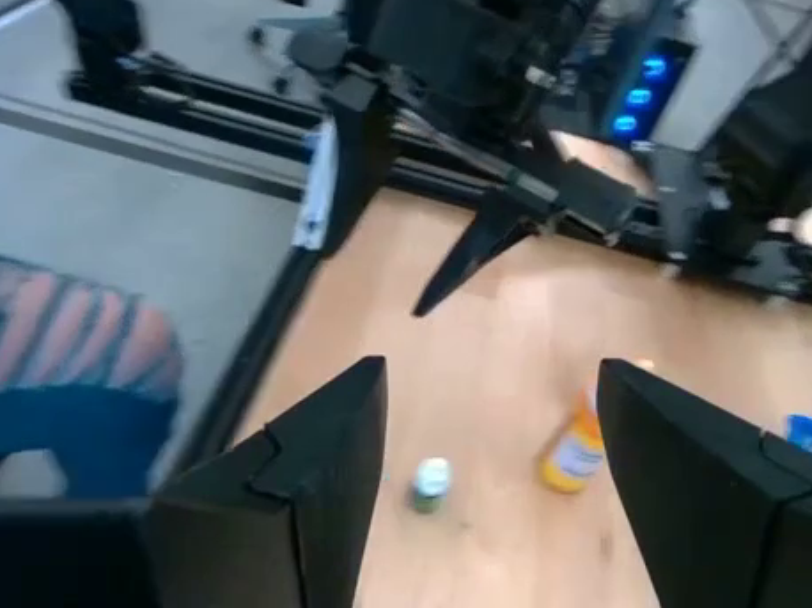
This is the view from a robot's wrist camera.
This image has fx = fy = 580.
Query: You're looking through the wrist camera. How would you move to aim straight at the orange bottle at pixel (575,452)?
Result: right 66 mm, down 155 mm
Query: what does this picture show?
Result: it's a blurry view past a dark gripper's fingers of a light wooden table with a few small items on it and more black robotic equipment behind.
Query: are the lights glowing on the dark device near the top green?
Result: no, the lights glowing on it are blue.
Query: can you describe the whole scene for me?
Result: two dark gripper fingers frame a pale wood tabletop holding an orange bottle and a small item with a whitish top. behind them are another black gripper, dark metal rails and a device with glowing lights. on the left, beyond the table's edge, there's a grey floor and something striped and blue.
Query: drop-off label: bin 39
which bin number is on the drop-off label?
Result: the label says bin 39.
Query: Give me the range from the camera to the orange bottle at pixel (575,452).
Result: 338 mm
